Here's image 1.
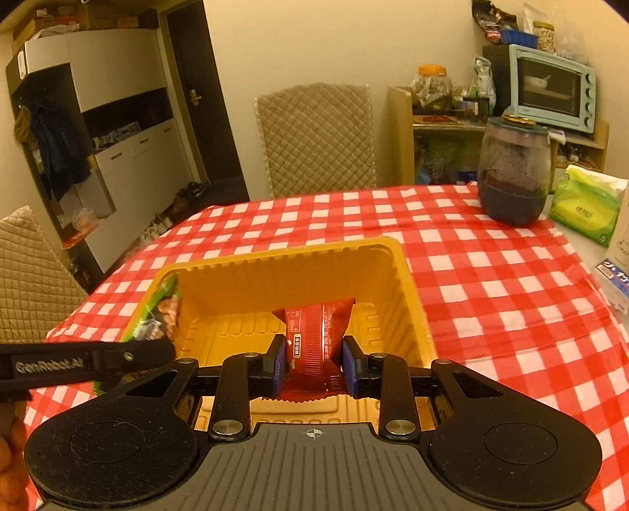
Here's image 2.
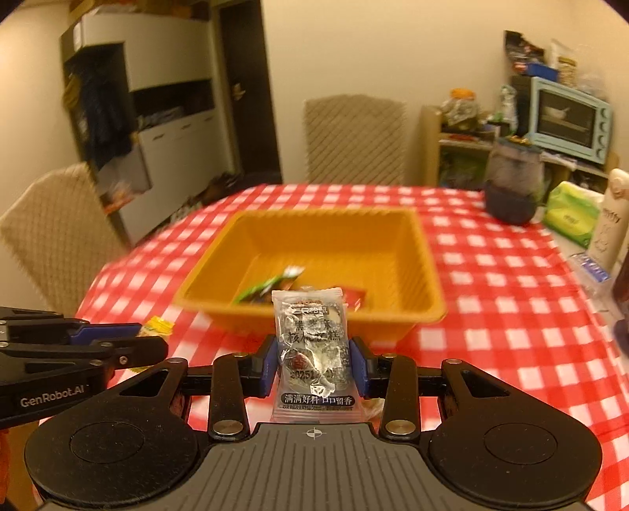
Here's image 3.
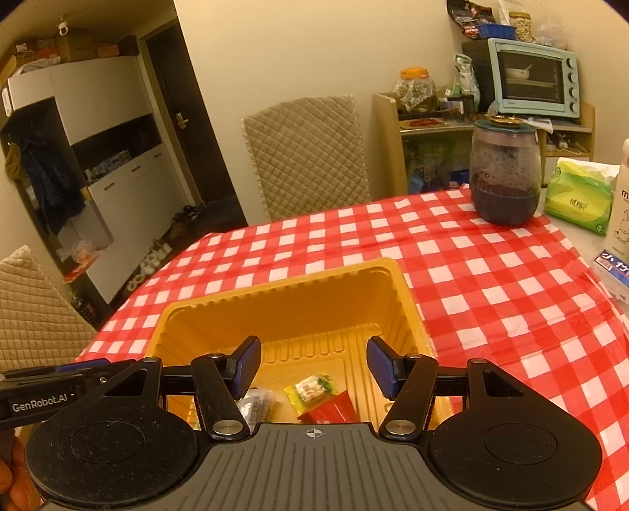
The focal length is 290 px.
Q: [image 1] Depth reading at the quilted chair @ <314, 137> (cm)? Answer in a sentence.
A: The camera's distance to the quilted chair @ <314, 137> comes out to 102.1 centimeters.
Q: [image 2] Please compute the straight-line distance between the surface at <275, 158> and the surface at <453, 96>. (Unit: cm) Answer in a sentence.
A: Between the surface at <275, 158> and the surface at <453, 96>, the distance is 242.3 centimeters.
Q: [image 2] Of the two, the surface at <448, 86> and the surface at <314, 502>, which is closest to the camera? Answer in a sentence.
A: Of the surface at <314, 502> and the surface at <448, 86>, the one nearer the lens is the surface at <314, 502>.
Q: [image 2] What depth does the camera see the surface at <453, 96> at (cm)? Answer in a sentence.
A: The surface at <453, 96> sits 99.8 centimeters from the camera.
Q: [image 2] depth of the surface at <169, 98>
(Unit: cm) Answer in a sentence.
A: The z-distance from the camera to the surface at <169, 98> is 219.0 centimeters.
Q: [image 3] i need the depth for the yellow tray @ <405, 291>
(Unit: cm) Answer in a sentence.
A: The camera's distance to the yellow tray @ <405, 291> comes out to 25.4 centimeters.
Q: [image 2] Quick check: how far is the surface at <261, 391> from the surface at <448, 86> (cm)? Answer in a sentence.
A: The direct distance between the surface at <261, 391> and the surface at <448, 86> works out to 147.6 centimeters.
